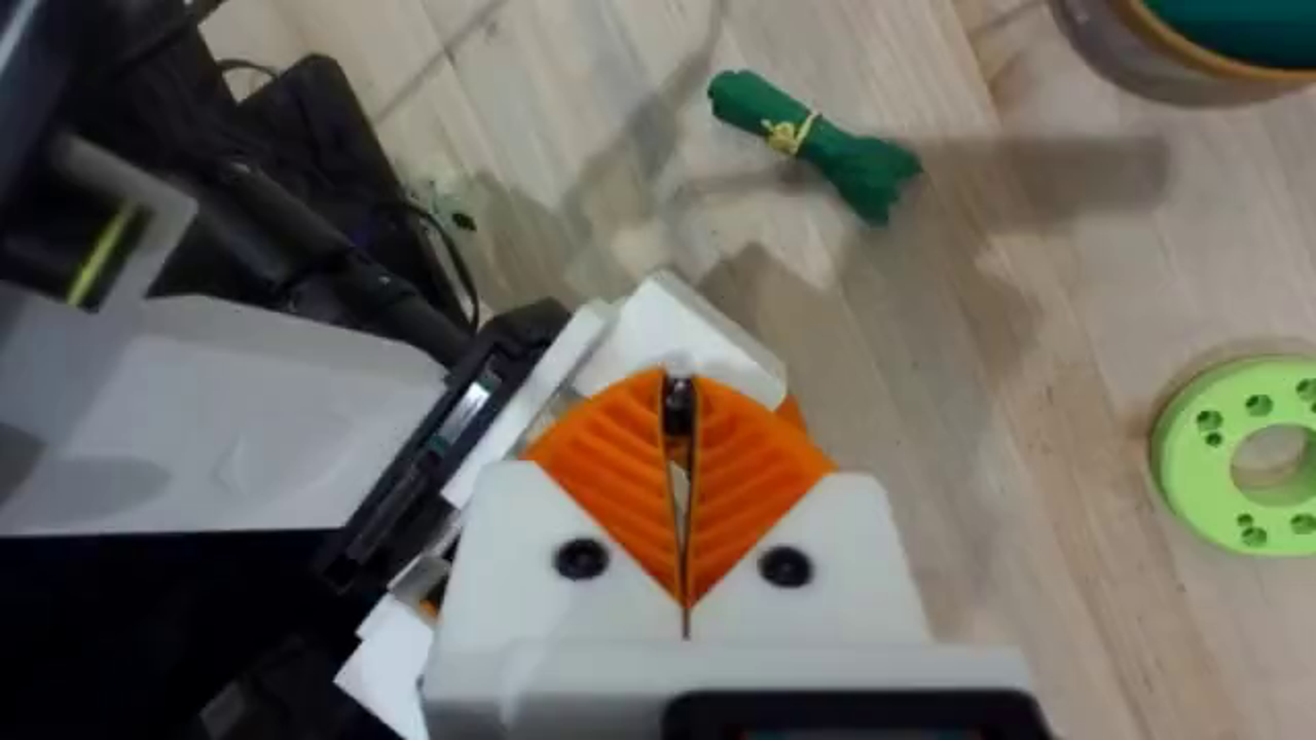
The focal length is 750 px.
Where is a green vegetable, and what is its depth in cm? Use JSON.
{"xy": [811, 134], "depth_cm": 33.7}
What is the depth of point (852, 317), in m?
0.372
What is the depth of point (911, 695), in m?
0.095
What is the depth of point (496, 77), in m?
0.389
